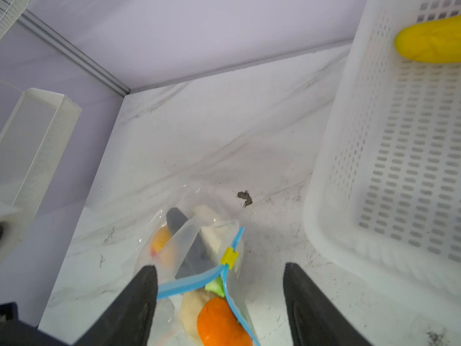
When listing objects in order starting from the image's right edge, does the dark stain located at x=244, y=195 come after or before the gripper? Format: JSON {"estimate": "before"}
If I nudge the dark stain located at x=244, y=195 horizontally to decrease its separation from the gripper, does it move right or left? Format: JSON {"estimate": "left"}
If a radar at the camera scanned the scene, which of the orange toy fruit located at x=220, y=328 or the dark stain located at x=244, y=195 would give the longer echo delay? Format: JSON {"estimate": "the dark stain"}
